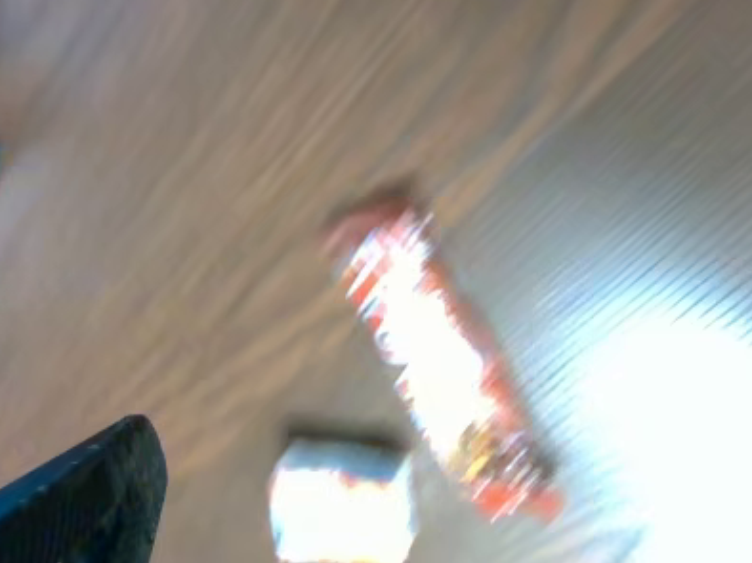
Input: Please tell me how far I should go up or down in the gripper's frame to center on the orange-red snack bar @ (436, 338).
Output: Down: 11.3 centimeters
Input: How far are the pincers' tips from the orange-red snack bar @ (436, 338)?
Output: Around 22.8 centimeters
